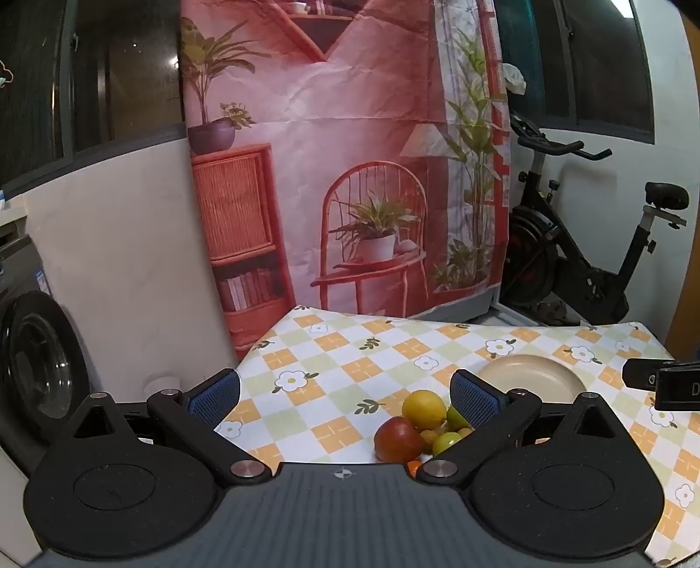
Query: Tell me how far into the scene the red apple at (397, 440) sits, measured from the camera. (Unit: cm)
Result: around 35.8 centimetres
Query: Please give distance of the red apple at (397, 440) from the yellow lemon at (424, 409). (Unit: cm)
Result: around 6.8 centimetres
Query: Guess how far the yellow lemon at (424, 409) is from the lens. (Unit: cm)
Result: around 40.5 centimetres
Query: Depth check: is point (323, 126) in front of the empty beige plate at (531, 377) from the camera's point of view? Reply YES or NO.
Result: NO
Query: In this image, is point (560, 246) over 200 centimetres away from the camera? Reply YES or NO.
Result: NO
